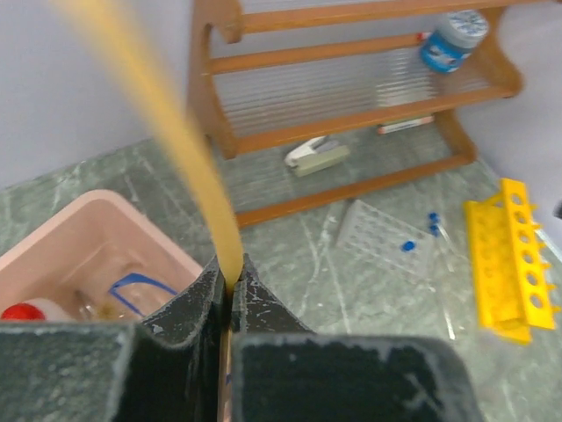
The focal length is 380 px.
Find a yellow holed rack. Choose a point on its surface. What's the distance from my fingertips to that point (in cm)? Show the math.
Where the fingertips would meet: pixel (235, 258), depth: about 14.9 cm
Yellow holed rack: pixel (511, 287), depth: about 57.0 cm
Forward = object depth - fingertip depth = 57.0 - 14.9 = 42.1 cm
Right of the fingertips: about 40.2 cm
Down from the fingertips: about 9.6 cm
Distance = sqrt(forward^2 + right^2 + down^2) = sqrt(42.1^2 + 40.2^2 + 9.6^2) = 59.0 cm
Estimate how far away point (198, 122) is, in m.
0.519
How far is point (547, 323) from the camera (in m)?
0.494
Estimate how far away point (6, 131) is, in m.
0.462
